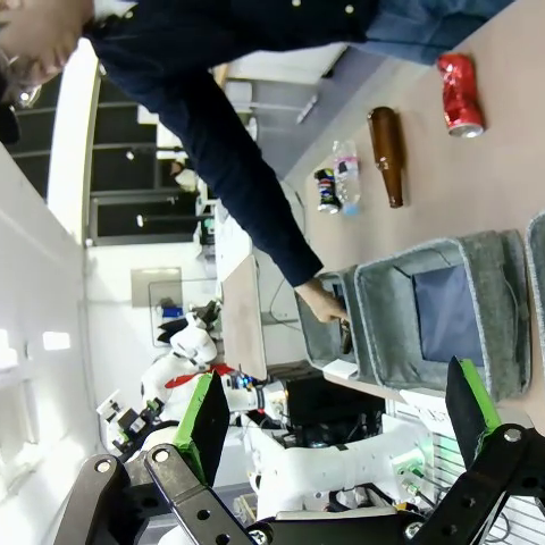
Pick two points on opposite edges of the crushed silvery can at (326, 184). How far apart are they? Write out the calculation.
True size ~ 11.4 cm
Endpoints: (324, 168), (330, 213)
Size in the image = sqrt((330 - 324)**2 + (213 - 168)**2) = 45 px
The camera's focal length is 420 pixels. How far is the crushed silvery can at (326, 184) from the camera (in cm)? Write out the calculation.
Distance = focal length * true size / size in the image = 420 * 11.4 / 45 = 106.4 cm
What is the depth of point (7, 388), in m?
2.28
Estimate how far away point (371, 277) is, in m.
0.72
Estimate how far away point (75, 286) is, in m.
4.57
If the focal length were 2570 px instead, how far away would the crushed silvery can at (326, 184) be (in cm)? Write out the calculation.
Distance = focal length * true size / size in the image = 2570 * 11.4 / 45 = 651.1 cm
